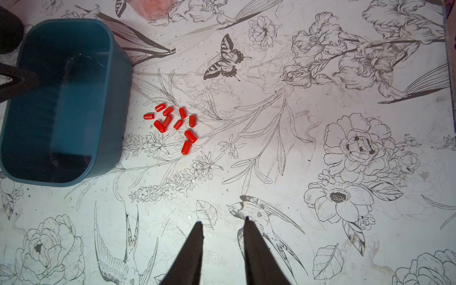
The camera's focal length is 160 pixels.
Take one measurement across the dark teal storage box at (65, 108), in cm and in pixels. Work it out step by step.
Actual size ≈ 24.4 cm
Opposite edges: (53, 186), (80, 19)
Apparent size = √((80 − 53)² + (186 − 19)²) = 169 px
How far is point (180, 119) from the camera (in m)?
0.29
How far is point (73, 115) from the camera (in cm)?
31.1
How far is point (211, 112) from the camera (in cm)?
28.6
